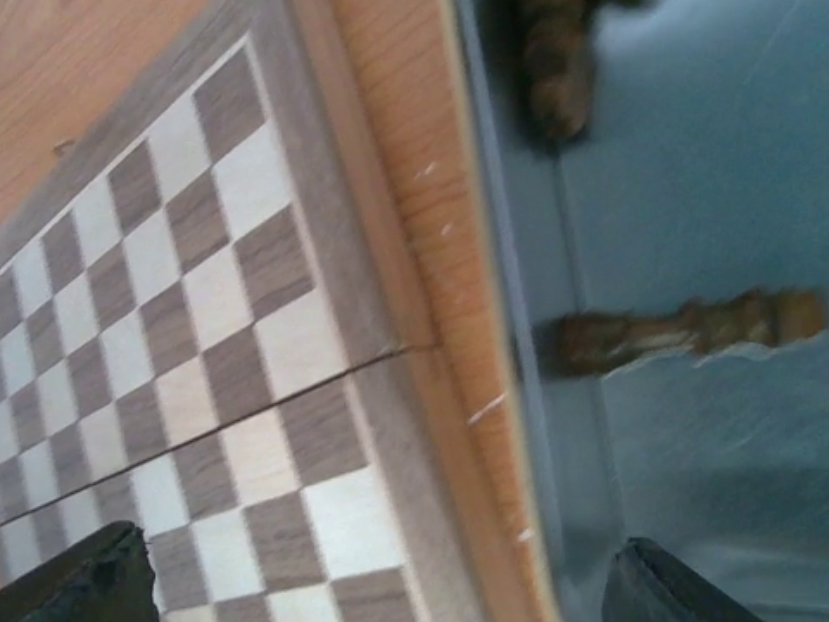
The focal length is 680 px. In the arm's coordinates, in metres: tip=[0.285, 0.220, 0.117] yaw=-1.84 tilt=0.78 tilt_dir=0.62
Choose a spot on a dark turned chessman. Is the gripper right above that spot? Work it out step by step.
Dark turned chessman: pixel (601, 342)
Going straight down, the gripper lands at: (552, 482)
Gap right in the picture ≈ -0.001 m
Gap up in the picture ≈ 0.027 m
Picture right, in the arm's axes = (cos(yaw), sin(yaw)) = (cos(-1.84), sin(-1.84)) = (-0.266, -0.964)
Picture up, in the arm's axes = (-sin(yaw), cos(yaw)) = (0.964, -0.266)
Move = gap right × picture right + gap up × picture up = -0.001 × (-0.266, -0.964) + 0.027 × (0.964, -0.266) = (0.026, -0.006) m
Target = tip + move = (0.285, 0.220) + (0.026, -0.006) = (0.311, 0.214) m
Length of the move = √(0.026² + (-0.006)²) = 0.027 m
Lined up (within 0.02 m)? 0.027 ≥ 0.02, so no
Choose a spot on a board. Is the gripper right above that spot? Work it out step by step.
Board: pixel (190, 355)
Going straight down, the gripper lands at: (552, 482)
Gap right in the picture ≈ -0.151 m
Gap up in the picture ≈ 0.021 m
Picture right, in the arm's axes = (cos(yaw), sin(yaw)) = (cos(-1.84), sin(-1.84)) = (-0.266, -0.964)
Picture up, in the arm's axes = (-sin(yaw), cos(yaw)) = (0.964, -0.266)
Move = gap right × picture right + gap up × picture up = -0.151 × (-0.266, -0.964) + 0.021 × (0.964, -0.266) = (0.060, 0.140) m
Target = tip + move = (0.285, 0.220) + (0.060, 0.140) = (0.345, 0.360) m
Length of the move = √(0.060² + 0.140²) = 0.152 m
Lined up (within 0.02 m)? 0.152 ≥ 0.02, so no
